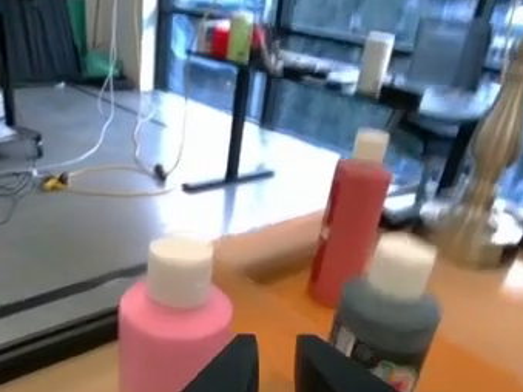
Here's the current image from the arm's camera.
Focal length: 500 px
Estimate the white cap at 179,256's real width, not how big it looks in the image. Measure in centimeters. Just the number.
2.6
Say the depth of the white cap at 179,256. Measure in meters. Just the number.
0.200
